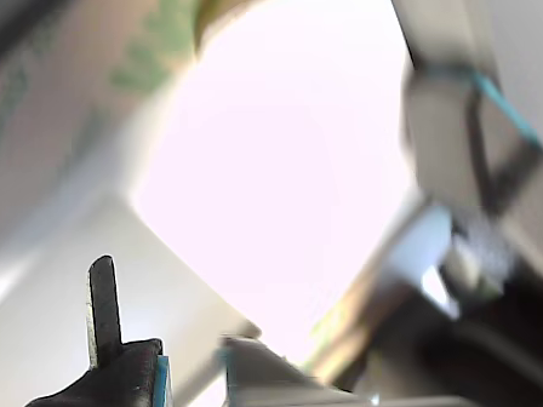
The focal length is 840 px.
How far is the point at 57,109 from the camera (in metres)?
0.12

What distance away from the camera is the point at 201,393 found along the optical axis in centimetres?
19.3

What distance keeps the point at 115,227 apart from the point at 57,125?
0.03 meters

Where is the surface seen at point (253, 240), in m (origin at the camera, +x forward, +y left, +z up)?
(0.169, 0.004, -0.007)

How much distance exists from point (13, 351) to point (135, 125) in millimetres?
49

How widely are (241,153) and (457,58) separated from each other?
0.05 metres

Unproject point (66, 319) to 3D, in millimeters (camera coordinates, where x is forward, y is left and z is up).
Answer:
(147, 37, -21)

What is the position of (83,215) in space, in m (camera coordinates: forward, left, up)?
(0.133, 0.030, -0.002)

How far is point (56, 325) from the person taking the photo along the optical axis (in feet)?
0.48

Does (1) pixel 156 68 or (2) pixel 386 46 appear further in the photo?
(2) pixel 386 46

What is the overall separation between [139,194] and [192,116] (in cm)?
1.6

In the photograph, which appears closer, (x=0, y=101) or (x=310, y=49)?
(x=0, y=101)

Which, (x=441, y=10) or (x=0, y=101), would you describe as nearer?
(x=0, y=101)

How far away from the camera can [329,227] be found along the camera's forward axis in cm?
18.4

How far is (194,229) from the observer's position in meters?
0.15

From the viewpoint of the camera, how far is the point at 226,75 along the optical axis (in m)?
0.14

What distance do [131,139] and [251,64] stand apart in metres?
0.02

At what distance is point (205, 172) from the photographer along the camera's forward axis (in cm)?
14.6

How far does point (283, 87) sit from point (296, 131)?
0.041 feet

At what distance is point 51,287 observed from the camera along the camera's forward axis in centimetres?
13.9

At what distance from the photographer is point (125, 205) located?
13.9 cm
